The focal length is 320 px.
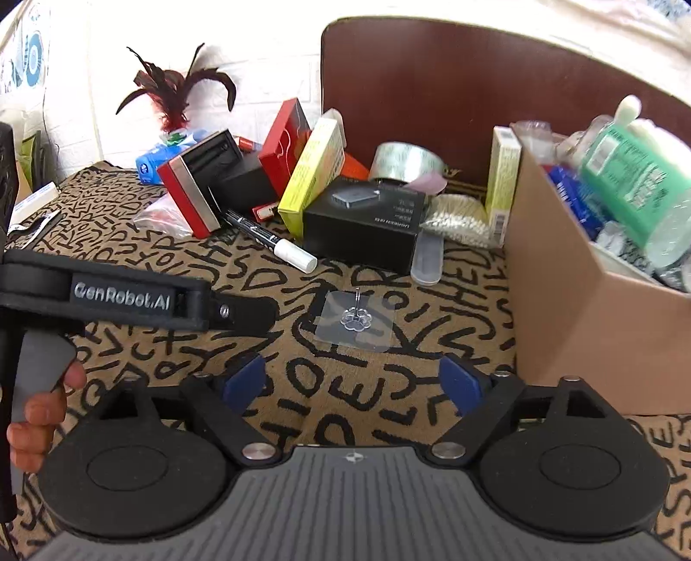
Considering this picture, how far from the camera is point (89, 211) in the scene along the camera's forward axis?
428mm

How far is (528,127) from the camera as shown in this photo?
0.29 meters

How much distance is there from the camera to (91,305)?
7.6 centimetres

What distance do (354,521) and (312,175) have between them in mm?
284

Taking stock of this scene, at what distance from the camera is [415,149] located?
35.1 centimetres

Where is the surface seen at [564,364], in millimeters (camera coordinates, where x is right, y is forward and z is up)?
(118, 150, -47)

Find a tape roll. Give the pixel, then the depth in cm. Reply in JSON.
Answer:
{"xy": [406, 162], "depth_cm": 35.4}

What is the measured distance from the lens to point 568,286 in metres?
0.15

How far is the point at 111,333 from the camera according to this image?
22.7 cm

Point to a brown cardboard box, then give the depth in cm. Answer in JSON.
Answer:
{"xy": [583, 311], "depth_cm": 12.7}

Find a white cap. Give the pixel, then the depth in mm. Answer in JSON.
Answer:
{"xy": [296, 256], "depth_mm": 295}

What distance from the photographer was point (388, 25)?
0.32 metres

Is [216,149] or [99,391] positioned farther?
[216,149]

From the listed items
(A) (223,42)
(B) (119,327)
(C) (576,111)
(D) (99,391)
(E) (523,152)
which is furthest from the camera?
(A) (223,42)

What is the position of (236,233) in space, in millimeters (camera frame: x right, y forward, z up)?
(-131, 341, 52)

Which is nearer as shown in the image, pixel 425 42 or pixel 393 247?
pixel 393 247

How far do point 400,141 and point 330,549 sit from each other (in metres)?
0.46

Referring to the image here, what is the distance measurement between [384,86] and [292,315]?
12.85 inches

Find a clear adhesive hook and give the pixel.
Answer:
(354, 322)

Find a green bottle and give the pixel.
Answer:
(635,181)

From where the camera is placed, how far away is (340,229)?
0.28m

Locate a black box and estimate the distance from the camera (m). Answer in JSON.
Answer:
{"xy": [363, 225], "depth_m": 0.273}

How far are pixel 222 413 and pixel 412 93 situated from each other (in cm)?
42.5
